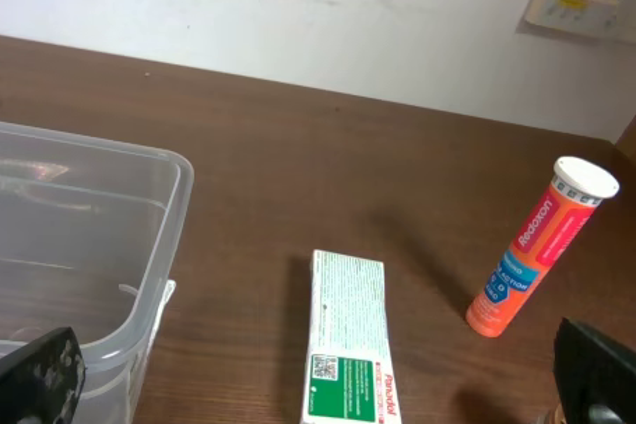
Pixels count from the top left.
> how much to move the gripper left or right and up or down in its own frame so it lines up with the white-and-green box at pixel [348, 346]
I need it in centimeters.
2.7 cm to the right; 11.6 cm down
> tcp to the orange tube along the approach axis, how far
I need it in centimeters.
16.3 cm
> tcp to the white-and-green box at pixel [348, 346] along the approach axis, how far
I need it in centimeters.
12.3 cm
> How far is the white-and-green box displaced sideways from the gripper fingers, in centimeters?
2.7 cm to the right
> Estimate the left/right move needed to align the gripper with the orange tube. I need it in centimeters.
14.7 cm to the right
